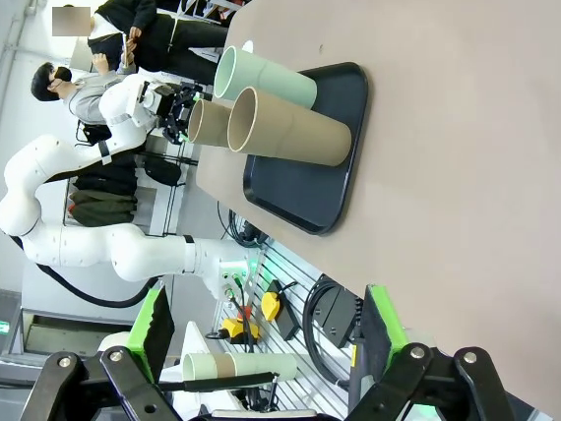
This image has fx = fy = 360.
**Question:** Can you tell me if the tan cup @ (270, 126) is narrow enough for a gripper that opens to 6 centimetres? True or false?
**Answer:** false

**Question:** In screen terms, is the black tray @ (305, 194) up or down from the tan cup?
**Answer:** down

